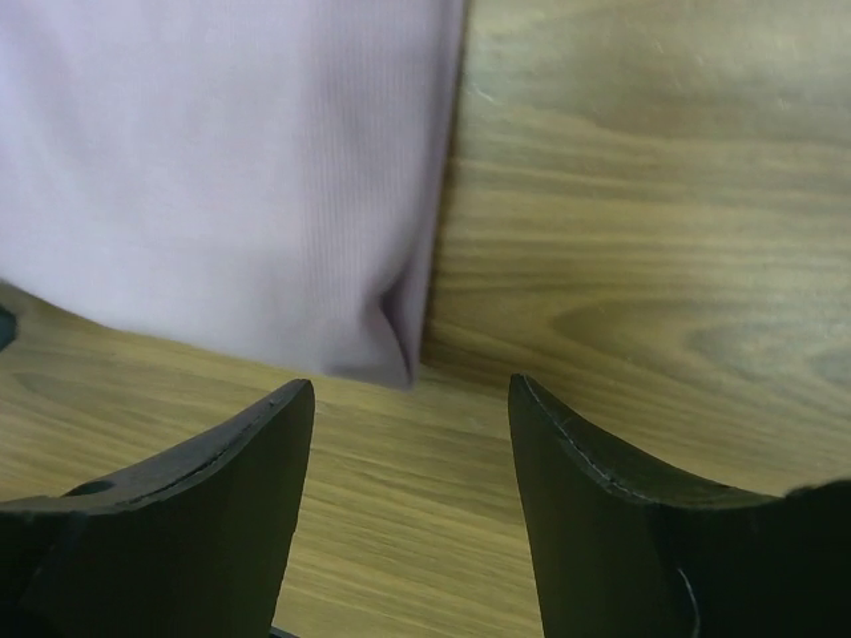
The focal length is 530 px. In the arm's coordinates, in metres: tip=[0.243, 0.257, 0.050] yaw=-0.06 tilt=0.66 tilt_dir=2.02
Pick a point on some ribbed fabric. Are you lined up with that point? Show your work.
Ribbed fabric: at (222, 165)
Where the gripper would land if lowered straight down: (436, 362)
Offset right in the picture ≈ -0.052 m
Offset up in the picture ≈ 0.061 m
Picture right, in the arm's axes = (cos(yaw), sin(yaw)) = (cos(-0.06), sin(-0.06)) = (0.998, -0.060)
Picture up, in the arm's axes = (-sin(yaw), cos(yaw)) = (0.060, 0.998)
Move = offset right × picture right + offset up × picture up = -0.052 × (0.998, -0.060) + 0.061 × (0.060, 0.998) = (-0.048, 0.064) m
Target = tip + move = (0.243, 0.257) + (-0.048, 0.064) = (0.195, 0.321) m
Distance to move = √((-0.048)² + 0.064²) = 0.080 m
Lined up (within 0.02 m)? 0.080 ≥ 0.02, so no
